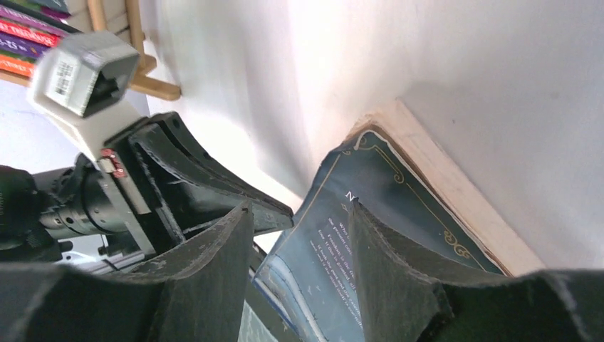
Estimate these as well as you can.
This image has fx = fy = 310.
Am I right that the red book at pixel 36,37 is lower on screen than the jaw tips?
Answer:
No.
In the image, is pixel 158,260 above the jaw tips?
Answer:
No.
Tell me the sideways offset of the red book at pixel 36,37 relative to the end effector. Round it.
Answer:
12 inches to the left.
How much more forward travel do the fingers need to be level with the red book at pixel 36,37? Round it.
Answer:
Around 10 inches to go.
